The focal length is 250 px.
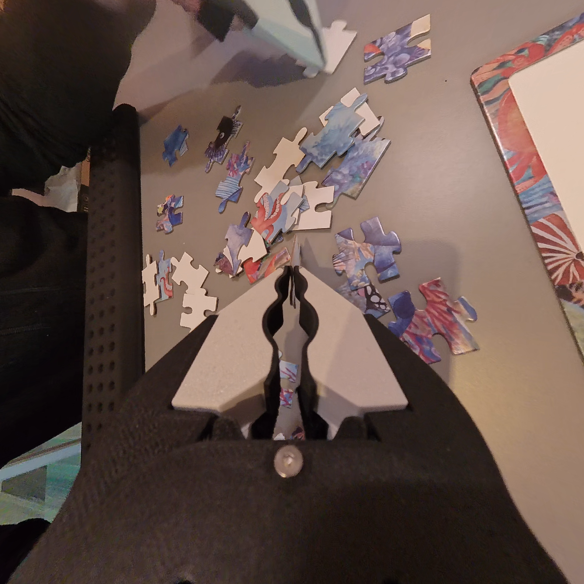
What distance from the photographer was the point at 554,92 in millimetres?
138

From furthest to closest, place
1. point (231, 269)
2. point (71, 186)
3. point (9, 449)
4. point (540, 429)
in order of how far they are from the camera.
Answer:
point (71, 186) > point (9, 449) > point (231, 269) > point (540, 429)

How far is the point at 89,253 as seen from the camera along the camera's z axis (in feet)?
1.100

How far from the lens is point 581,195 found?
5.04 inches

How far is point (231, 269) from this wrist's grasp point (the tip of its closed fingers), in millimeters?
100

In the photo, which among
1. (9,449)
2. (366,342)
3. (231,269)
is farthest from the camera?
(9,449)

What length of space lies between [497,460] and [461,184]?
0.524 ft

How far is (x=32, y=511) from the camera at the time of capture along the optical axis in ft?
6.218

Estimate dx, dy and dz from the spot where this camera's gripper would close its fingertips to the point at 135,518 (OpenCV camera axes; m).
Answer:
(-0.027, 0.054, -0.111)

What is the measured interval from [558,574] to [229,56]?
1.355 feet

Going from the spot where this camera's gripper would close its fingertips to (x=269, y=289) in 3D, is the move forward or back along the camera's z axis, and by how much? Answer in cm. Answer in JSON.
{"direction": "back", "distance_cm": 4.3}

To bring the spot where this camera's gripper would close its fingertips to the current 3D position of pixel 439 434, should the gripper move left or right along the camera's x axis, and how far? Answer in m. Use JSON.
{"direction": "right", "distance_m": 0.034}

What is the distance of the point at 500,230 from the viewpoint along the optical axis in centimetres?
14.3

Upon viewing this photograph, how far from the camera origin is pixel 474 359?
0.461 feet

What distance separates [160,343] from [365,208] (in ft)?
0.821

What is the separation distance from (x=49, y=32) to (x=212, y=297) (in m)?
0.322

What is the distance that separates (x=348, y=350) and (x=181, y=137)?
344 millimetres

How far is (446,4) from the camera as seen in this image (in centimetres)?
17.3

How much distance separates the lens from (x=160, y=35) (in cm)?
36.3

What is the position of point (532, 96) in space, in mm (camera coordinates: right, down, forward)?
(140, -114, 143)

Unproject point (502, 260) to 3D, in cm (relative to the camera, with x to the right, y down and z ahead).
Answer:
(12.0, -1.8, 14.0)

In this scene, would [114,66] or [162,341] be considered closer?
[162,341]

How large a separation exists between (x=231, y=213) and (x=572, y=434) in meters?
0.280

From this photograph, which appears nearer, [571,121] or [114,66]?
[571,121]

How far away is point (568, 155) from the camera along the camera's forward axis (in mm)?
132

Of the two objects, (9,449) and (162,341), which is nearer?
(162,341)

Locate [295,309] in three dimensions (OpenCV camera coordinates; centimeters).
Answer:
(0.3, 1.4, 19.9)
